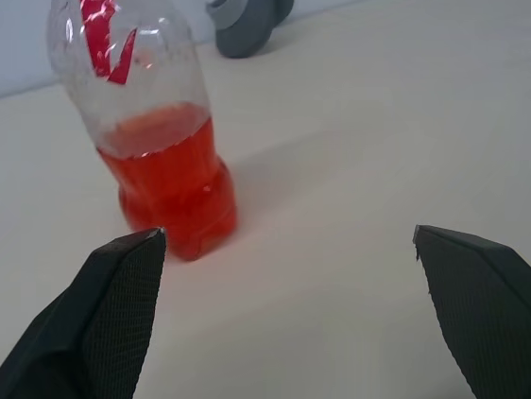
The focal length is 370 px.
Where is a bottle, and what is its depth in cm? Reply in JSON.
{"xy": [123, 55], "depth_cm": 14.4}
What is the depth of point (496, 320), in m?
0.069
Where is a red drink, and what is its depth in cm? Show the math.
Position in the image: (175, 186)
Endpoints: (121, 205), (223, 163)
Size in pixels = √((223 − 121)² + (205 − 163)²) = 110 px
Actual size ≈ 6.0 cm
Distance from the camera = focal length × actual size / size in pixels = 370 × 6.0 / 110 = 20.2 cm
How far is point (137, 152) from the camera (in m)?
0.167
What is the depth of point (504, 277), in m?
0.068
